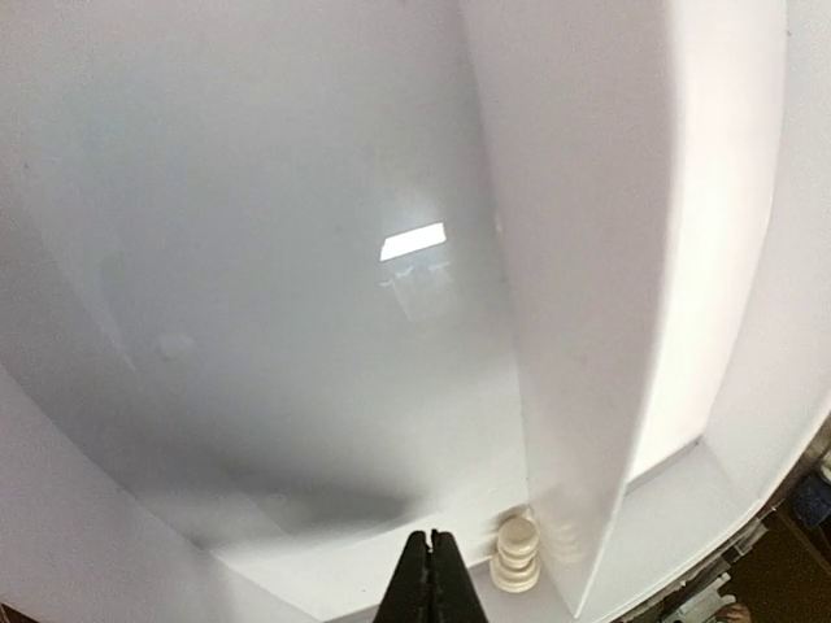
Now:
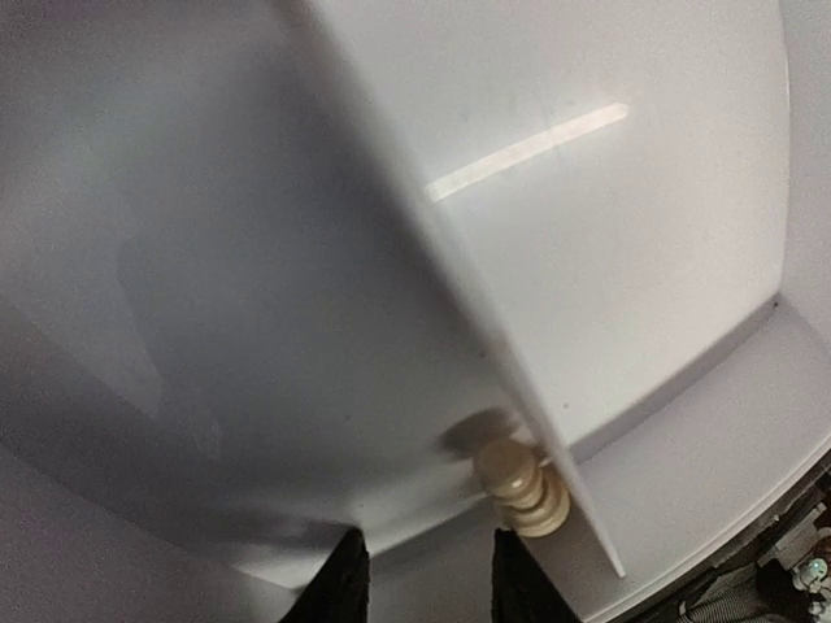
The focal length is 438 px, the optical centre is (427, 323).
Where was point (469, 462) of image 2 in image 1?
[502, 532]
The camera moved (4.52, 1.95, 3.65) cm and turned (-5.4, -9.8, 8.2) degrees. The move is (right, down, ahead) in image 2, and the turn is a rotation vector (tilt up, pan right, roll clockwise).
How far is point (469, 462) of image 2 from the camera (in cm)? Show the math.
Match in image 1: (502, 532)
Lens distortion: too large to triangulate
Depth ~ 9.1 cm
